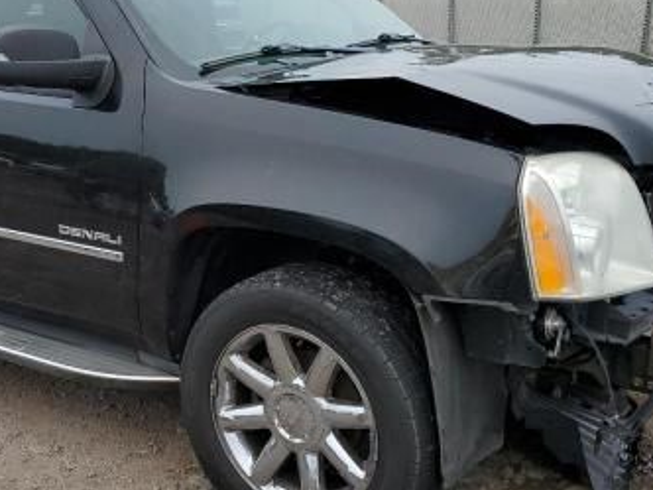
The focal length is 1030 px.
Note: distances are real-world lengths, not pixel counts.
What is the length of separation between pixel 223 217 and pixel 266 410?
22.9 inches

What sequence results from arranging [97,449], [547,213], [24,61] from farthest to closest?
[97,449], [24,61], [547,213]

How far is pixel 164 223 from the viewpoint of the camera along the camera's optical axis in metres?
3.13

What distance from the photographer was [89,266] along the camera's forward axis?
11.0 ft

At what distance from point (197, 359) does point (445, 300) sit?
830mm

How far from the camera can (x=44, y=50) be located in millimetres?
3141

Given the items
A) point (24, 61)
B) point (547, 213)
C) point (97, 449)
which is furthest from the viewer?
point (97, 449)

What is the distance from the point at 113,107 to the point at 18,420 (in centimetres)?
146

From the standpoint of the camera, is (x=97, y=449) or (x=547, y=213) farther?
(x=97, y=449)

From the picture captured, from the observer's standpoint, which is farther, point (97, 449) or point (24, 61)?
point (97, 449)

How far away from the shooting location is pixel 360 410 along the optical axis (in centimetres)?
289

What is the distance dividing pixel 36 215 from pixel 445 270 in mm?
1481

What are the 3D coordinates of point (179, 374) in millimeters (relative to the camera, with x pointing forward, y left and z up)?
(3244, 464, -412)

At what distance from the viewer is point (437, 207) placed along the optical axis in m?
2.70

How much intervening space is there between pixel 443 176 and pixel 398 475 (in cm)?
82

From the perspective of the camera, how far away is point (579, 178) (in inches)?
106

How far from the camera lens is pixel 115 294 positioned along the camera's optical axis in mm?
3321

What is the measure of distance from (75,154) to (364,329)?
1142 millimetres

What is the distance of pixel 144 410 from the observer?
406 cm

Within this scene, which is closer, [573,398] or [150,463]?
[573,398]

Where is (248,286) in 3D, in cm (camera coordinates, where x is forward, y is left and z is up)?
(303, 23, -12)

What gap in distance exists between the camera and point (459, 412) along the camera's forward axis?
2867 millimetres

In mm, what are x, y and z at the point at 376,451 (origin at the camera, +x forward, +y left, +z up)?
(2864, -135, -566)
